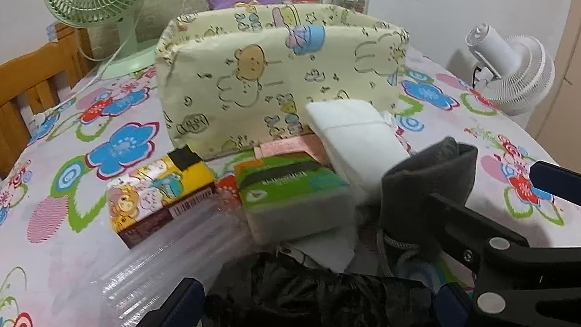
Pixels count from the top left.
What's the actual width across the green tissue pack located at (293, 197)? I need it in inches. About 2.0 in.
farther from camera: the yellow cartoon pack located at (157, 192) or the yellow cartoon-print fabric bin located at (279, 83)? The yellow cartoon-print fabric bin, it's more distant.
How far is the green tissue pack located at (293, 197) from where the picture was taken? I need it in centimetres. About 12.7 cm.
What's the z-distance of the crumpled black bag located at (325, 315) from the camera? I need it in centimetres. 10.7 cm or so.
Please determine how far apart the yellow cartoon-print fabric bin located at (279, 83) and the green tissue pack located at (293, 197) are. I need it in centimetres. Approximately 9.9 cm.
